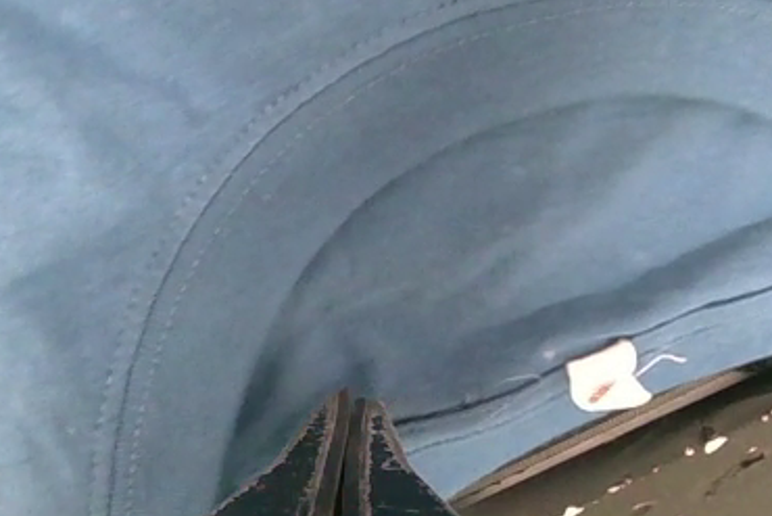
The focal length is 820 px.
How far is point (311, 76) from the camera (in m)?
0.12
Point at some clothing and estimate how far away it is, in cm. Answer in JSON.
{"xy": [147, 130], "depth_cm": 11.5}
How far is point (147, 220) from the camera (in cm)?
12.1
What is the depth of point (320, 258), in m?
0.13
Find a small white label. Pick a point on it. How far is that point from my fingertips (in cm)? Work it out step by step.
Where the fingertips would meet: at (354, 412), depth ≈ 14.9 cm
Small white label: at (606, 383), depth ≈ 15.8 cm
Forward = object depth − fingertip depth = 15.8 − 14.9 = 0.9 cm
Right of the fingertips ≈ 4.8 cm
Down from the fingertips ≈ -0.4 cm
Distance = √(forward² + right² + down²) = √(0.9² + 4.8² + (-0.4)²) = 4.9 cm
